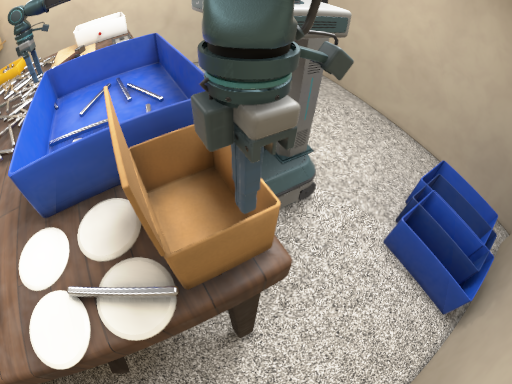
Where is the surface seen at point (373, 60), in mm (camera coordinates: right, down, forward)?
(1030, -1152, 1865)

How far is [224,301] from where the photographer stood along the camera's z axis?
36.1cm

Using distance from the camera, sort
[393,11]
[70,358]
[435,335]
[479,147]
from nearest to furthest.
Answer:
[70,358] < [435,335] < [479,147] < [393,11]

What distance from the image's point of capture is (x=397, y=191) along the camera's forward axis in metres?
1.474

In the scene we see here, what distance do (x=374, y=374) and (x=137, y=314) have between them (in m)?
1.028

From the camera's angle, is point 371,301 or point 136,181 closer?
point 136,181

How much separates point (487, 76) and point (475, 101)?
0.696 ft

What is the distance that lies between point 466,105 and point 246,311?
1.918 meters

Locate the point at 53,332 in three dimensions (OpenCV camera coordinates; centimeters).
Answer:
(-32.7, 22.7, 27.4)

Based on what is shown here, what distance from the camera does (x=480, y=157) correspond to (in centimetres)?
134.3

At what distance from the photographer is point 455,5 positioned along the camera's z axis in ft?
3.290

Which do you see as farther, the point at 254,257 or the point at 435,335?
the point at 435,335

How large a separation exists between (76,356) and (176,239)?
0.264 meters

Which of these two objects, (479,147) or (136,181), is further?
(479,147)

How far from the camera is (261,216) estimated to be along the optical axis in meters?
0.314

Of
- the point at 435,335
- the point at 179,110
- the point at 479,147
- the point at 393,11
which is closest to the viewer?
the point at 179,110

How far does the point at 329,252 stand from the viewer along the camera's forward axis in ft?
3.926

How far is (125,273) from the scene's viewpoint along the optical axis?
0.360 metres

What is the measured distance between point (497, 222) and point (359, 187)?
1261 millimetres

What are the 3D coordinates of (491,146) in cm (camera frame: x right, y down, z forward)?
(166.0, -32.1, 123.2)

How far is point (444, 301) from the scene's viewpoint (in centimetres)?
92.9

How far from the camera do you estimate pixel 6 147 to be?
572mm

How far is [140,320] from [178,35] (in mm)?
2746
